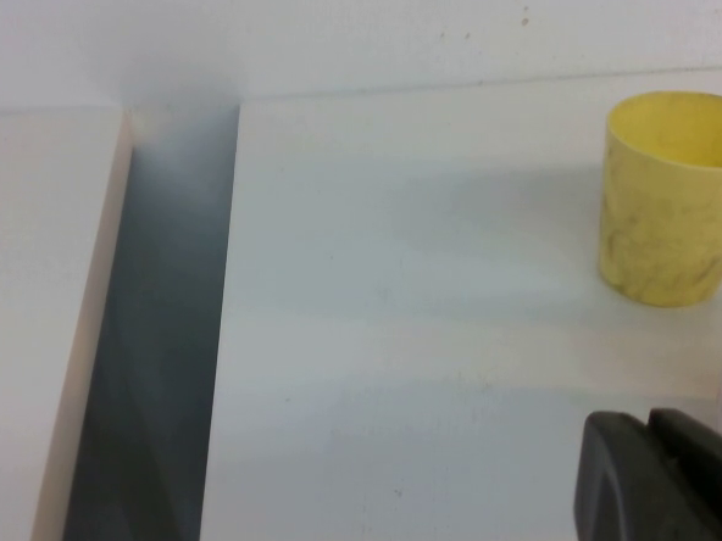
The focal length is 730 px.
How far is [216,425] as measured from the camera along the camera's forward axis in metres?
0.33

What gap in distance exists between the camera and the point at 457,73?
0.59 m

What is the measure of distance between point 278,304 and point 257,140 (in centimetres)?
18.7

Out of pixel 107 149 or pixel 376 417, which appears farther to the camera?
pixel 107 149

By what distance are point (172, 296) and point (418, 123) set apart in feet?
1.01

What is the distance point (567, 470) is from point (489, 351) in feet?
0.24

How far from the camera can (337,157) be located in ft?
1.69

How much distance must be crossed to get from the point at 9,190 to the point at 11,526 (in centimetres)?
28.0

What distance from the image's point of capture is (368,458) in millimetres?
313

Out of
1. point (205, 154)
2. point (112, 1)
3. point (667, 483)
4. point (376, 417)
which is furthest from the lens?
point (205, 154)

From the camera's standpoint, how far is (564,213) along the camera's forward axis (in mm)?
448

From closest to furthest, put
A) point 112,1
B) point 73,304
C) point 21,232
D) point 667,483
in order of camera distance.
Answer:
point 667,483 → point 73,304 → point 21,232 → point 112,1

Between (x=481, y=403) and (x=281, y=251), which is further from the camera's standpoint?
(x=281, y=251)

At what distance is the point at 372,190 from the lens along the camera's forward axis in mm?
480

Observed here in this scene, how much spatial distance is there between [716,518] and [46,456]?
0.30m

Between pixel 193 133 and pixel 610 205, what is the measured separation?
0.36 m

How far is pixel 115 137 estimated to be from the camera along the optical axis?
56.0 cm

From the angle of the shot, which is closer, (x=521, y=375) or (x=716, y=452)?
(x=716, y=452)

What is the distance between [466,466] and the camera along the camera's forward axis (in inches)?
12.12

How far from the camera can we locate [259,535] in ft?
0.94

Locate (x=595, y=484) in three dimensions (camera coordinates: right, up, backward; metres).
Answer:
(0.033, -0.030, -0.104)

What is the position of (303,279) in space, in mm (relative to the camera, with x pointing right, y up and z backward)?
(-32, -5, -410)

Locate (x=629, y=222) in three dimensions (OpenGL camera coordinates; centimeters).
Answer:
(12.9, 2.3, -35.7)
